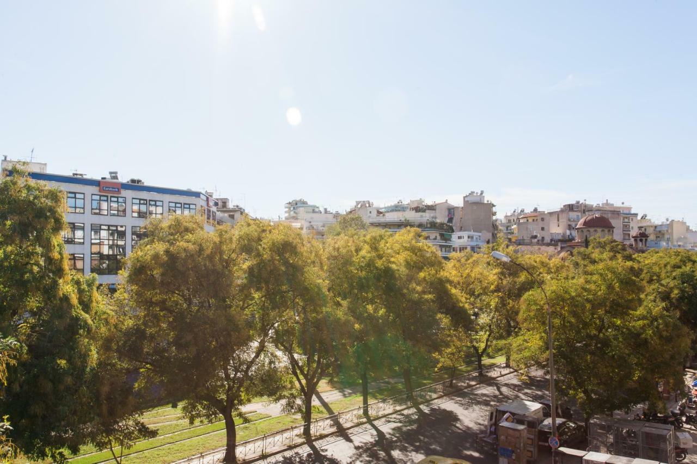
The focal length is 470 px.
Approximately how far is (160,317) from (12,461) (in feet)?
26.7

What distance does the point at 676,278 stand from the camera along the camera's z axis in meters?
38.1

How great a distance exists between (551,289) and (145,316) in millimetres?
17092

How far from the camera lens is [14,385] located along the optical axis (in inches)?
453

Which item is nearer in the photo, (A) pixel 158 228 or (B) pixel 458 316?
(A) pixel 158 228

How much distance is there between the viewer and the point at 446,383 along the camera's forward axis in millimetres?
32000

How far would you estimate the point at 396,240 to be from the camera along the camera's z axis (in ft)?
100

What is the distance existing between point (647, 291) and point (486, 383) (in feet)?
43.3

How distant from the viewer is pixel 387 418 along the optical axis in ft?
84.2

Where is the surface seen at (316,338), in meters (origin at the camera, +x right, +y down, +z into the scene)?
(-1.38, 4.56, 20.05)

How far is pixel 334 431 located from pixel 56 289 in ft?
48.4

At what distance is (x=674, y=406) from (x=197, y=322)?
88.5ft

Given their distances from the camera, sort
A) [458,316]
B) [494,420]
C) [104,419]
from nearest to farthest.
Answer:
[104,419], [494,420], [458,316]

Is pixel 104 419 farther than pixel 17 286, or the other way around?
pixel 104 419

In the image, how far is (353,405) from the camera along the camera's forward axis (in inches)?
1107

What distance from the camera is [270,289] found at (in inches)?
742

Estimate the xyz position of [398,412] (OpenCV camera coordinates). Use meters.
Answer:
(2.82, 10.21, 26.59)

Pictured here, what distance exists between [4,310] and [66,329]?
1.57 meters

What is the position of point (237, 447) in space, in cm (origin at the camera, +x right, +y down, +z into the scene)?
(-491, 953, 2070)

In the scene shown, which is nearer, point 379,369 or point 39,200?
point 39,200

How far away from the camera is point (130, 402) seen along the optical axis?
15703mm

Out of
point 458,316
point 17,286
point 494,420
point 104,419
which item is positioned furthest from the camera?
point 458,316

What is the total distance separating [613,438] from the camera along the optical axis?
19953 millimetres
